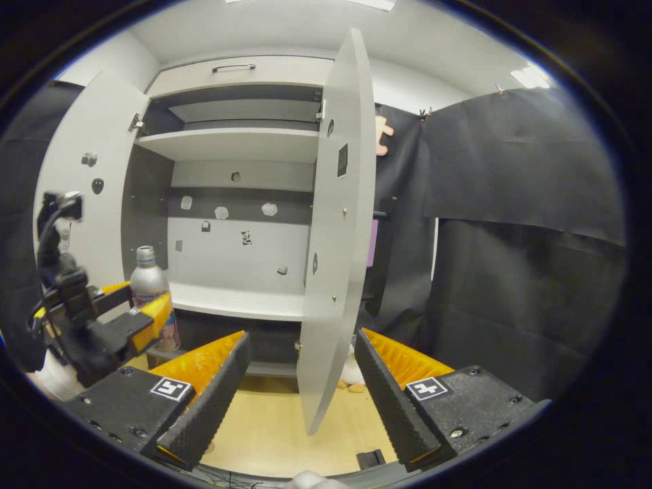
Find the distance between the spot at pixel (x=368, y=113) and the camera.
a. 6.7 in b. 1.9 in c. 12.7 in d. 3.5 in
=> a
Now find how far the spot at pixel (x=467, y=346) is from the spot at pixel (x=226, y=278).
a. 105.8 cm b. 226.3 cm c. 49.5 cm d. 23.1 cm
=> a
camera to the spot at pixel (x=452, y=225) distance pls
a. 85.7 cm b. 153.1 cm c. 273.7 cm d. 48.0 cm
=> a
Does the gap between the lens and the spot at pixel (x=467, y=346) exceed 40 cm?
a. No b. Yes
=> b
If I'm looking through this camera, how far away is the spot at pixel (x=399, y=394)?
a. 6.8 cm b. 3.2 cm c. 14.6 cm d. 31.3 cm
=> a
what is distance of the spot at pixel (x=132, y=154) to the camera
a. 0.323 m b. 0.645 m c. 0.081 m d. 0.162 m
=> a
